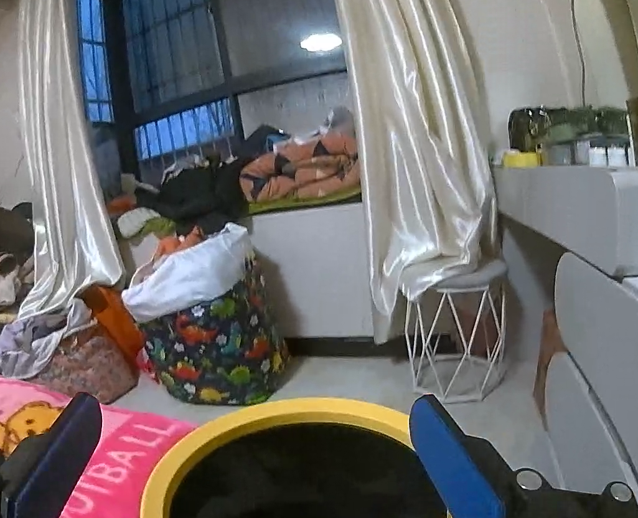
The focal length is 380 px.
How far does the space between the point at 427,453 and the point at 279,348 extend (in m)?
1.379

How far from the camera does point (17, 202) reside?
1.777 metres

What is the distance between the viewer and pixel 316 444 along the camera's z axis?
1.228ft

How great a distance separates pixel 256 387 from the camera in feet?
4.301

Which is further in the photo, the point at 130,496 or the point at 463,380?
the point at 463,380

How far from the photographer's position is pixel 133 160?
2.514 metres

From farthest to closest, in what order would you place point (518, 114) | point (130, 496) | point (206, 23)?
1. point (206, 23)
2. point (518, 114)
3. point (130, 496)

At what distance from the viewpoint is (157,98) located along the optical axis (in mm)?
2388

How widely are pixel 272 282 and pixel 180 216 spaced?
50.5 centimetres

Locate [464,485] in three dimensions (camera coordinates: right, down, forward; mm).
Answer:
(41, 57, 83)

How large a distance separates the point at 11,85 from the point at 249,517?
9.560 ft

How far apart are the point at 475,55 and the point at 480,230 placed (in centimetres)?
67.1

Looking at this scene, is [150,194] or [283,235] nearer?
[283,235]

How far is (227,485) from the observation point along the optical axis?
13.13 inches

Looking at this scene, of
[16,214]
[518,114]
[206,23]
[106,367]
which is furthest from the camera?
[206,23]

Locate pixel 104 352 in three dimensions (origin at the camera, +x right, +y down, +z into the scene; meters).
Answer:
(-0.907, 0.391, 1.412)

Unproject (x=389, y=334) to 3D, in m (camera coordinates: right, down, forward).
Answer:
(0.262, 0.268, 1.356)

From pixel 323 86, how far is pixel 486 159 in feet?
4.120

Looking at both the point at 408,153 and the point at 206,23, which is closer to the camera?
the point at 408,153

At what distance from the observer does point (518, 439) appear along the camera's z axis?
0.919m

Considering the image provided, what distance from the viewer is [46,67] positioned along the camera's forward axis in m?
1.432

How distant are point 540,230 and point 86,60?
2905 mm

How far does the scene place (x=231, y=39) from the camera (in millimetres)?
2137
